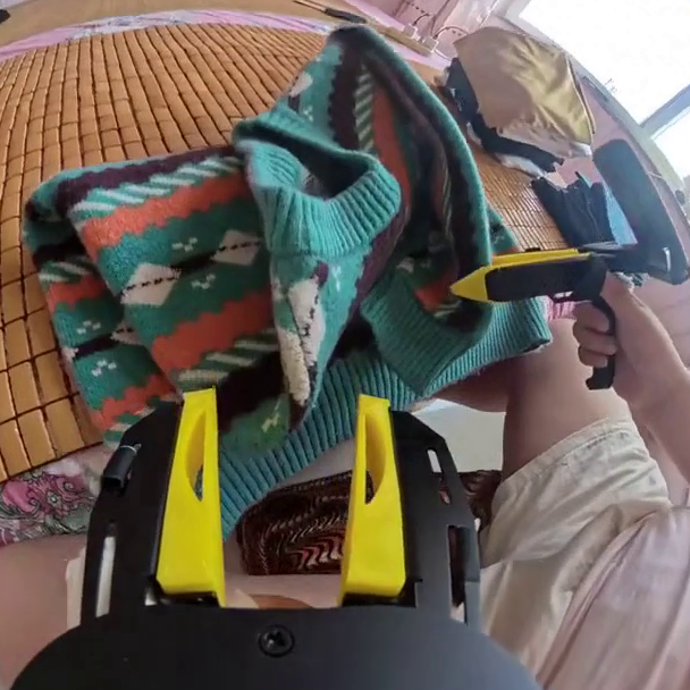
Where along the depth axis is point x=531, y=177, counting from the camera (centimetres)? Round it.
about 81 centimetres
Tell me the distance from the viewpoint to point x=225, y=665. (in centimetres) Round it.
about 3 centimetres
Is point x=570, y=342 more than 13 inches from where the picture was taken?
yes
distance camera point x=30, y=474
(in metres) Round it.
about 0.15 metres
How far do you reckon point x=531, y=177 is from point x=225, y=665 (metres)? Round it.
about 1.11 metres
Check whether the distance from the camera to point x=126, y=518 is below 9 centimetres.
yes
